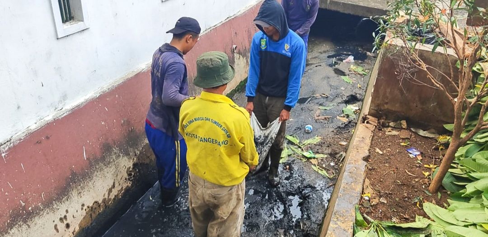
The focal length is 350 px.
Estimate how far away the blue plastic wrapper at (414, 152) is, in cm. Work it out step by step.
Edges: (407, 148), (420, 155)
True span ≈ 18.0 cm
Apparent span = sqrt((420 - 407)^2 + (155 - 148)^2) = 15 px
Depth = focal length * true span / apparent span = 350 * 18.0 / 15 = 420.0 cm
